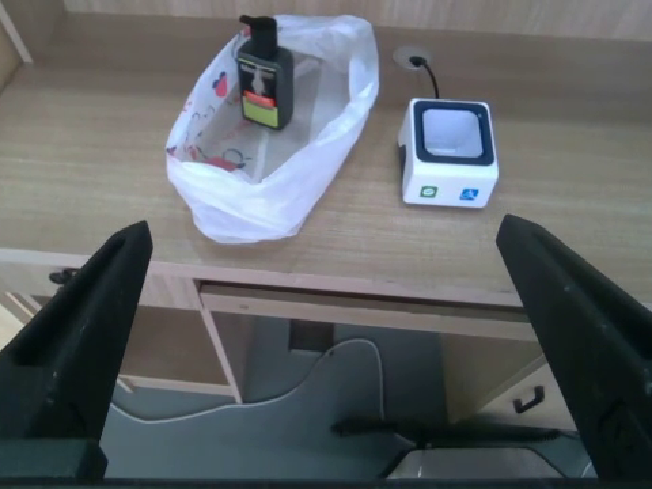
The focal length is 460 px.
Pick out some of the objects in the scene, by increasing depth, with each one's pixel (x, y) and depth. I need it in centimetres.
- white plastic bag: [241, 181]; 43.0 cm
- black pump bottle: [265, 68]; 52.8 cm

